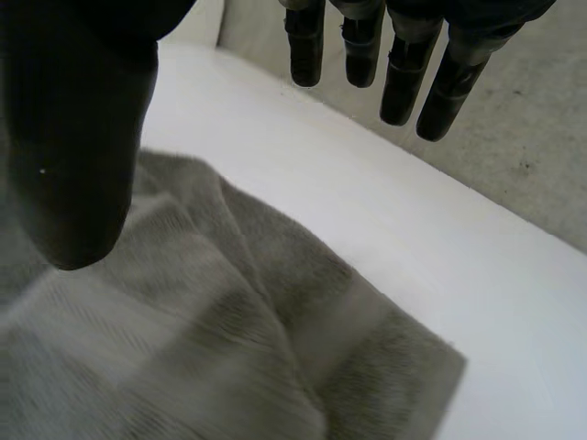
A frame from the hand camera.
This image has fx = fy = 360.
(1) The spot at (283, 140) is how far from the spot at (562, 340)? (Unit: cm) Answer in JSON.
Solution: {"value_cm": 44.9}
(2) Of the spot at (505, 129) and the spot at (375, 103), which lies nearer to the camera? Answer in JSON.
Solution: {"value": "spot at (505, 129)"}
(3) What's the spatial distance between the spot at (371, 143) and the spot at (476, 210)? (Unit: cm) Answer in JSON.
Solution: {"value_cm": 21.8}
(4) How far from the camera would you say the spot at (261, 38) is? (Unit: cm) Answer in JSON.
Solution: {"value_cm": 86.7}
(5) Can you tell how far the spot at (371, 143) is from the camera? (Unit: cm) Answer in JSON.
Solution: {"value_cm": 67.6}
(6) Identify whichever of the spot at (562, 340) and the spot at (476, 210) lies farther from the camera. Answer in JSON.
Solution: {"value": "spot at (476, 210)"}
